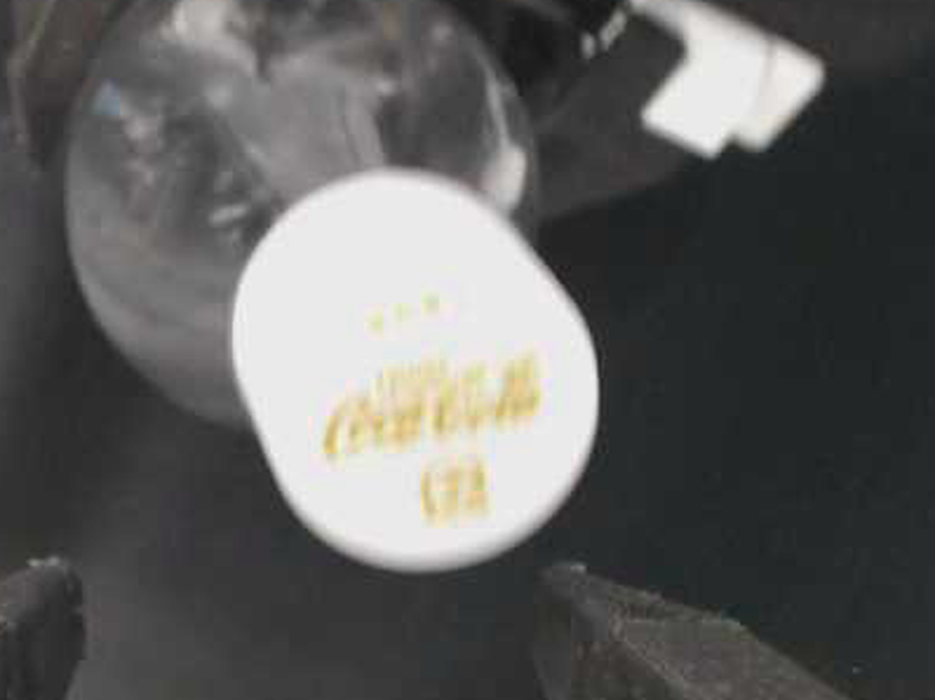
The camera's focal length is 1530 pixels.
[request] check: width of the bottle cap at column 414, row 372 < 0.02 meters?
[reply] no
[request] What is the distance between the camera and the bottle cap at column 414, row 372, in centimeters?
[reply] I'd say 14.4 centimeters.
